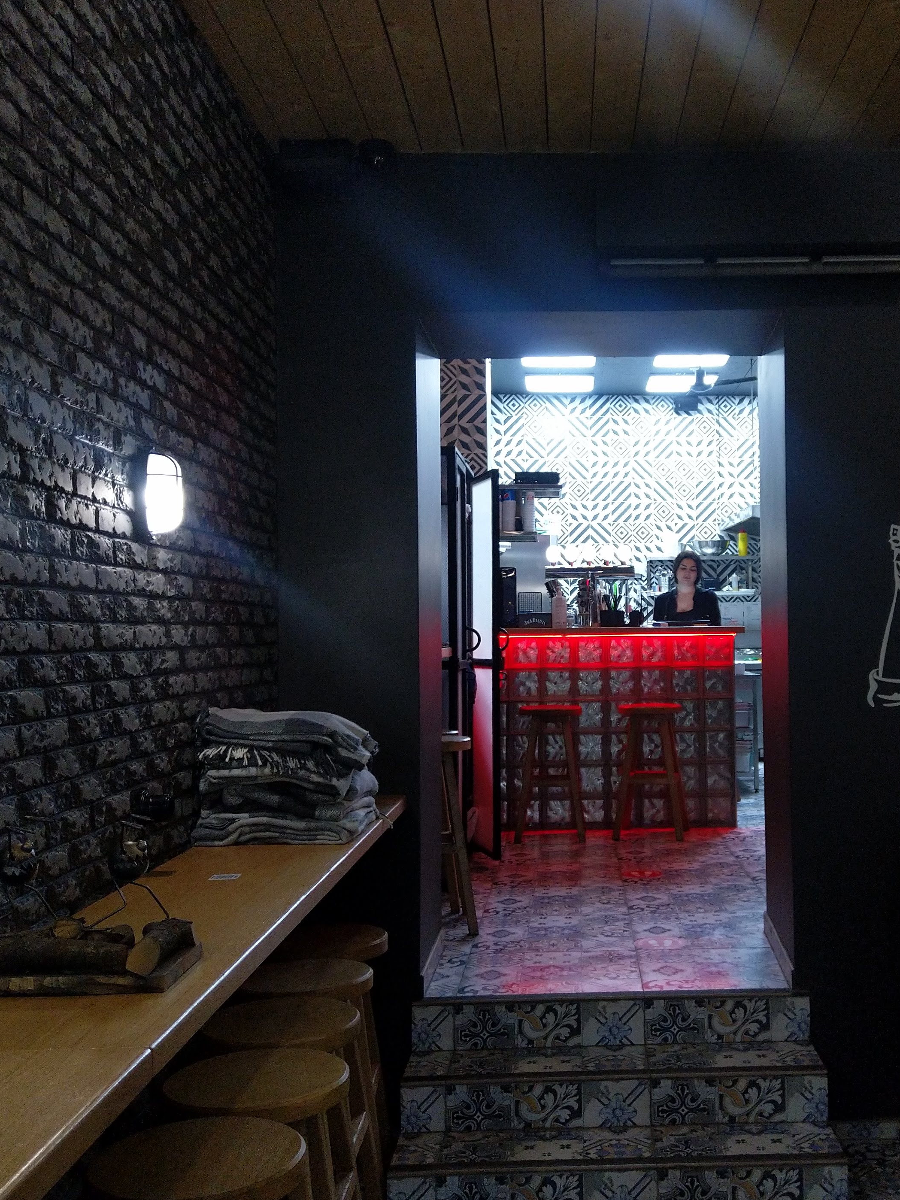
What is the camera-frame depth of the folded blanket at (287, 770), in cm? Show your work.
Edges: (200, 761), (353, 769)
True size across the line of sight ~ 39.2 cm
Size in pixels = sqrt((353 - 200)**2 + (769 - 761)**2) = 153 px
Focal length ~ 1250 px
Distance = focal length * true size / size in pixels = 1250 * 39.2 / 153 = 320.3 cm
